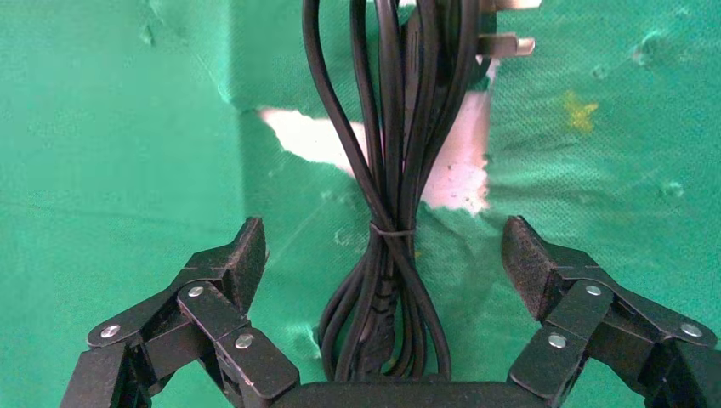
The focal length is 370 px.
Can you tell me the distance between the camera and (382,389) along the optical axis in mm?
72

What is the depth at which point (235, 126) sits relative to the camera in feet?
0.62

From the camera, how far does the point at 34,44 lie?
0.21 metres

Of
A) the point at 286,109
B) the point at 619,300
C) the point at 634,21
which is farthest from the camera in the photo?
the point at 286,109

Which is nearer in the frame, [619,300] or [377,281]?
[619,300]

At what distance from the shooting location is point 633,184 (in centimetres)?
15.0

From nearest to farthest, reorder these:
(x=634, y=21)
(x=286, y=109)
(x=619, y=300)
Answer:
1. (x=619, y=300)
2. (x=634, y=21)
3. (x=286, y=109)

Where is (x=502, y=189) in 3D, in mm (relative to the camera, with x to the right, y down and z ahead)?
(62, -8, 163)

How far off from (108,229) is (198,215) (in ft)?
0.23

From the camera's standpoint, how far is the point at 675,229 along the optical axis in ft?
0.49

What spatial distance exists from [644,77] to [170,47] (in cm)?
21.3

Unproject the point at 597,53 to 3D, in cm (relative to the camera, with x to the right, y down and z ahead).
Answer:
(9.1, -6.0, 14.2)

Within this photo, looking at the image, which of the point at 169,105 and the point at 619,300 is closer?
the point at 619,300

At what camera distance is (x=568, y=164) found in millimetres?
154

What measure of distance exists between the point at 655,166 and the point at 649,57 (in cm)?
4.2

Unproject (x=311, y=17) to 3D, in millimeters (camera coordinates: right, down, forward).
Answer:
(-19, -72, 139)

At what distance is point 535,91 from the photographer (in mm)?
150

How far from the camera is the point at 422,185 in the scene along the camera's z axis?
0.16m

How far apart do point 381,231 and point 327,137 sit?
57mm

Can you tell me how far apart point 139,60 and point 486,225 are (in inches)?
7.68

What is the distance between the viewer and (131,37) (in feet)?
0.62

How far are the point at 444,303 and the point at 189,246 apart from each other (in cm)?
14.7

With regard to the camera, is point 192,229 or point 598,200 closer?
point 598,200
